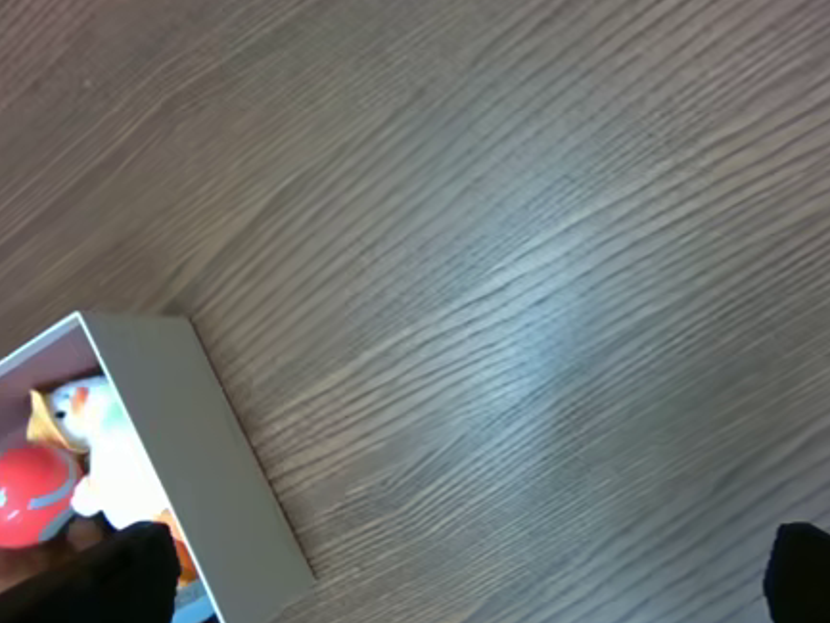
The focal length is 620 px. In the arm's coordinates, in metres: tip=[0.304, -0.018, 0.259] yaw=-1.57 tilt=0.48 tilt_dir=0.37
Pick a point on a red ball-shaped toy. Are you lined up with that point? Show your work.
Red ball-shaped toy: pixel (18, 485)
Where the gripper would land: (552, 400)
Gap right in the image ≈ -0.283 m
Gap up in the image ≈ -0.046 m
Image right, in the arm's axes = (cos(yaw), sin(yaw)) = (cos(-1.57), sin(-1.57)) = (0.001, -1.000)
Image up, in the arm's axes = (-sin(yaw), cos(yaw)) = (1.000, 0.001)
Move = gap right * image right + gap up * image up = -0.283 * (0.001, -1.000) + (-0.046) * (1.000, 0.001) = (-0.046, 0.283) m
Goal = tip + move = (0.304, -0.018) + (-0.046, 0.283) = (0.258, 0.265) m
Length of the move = sqrt((-0.046)^2 + 0.283^2) = 0.287 m
Lined up (within 0.02 m)? 0.287 >= 0.02, so no
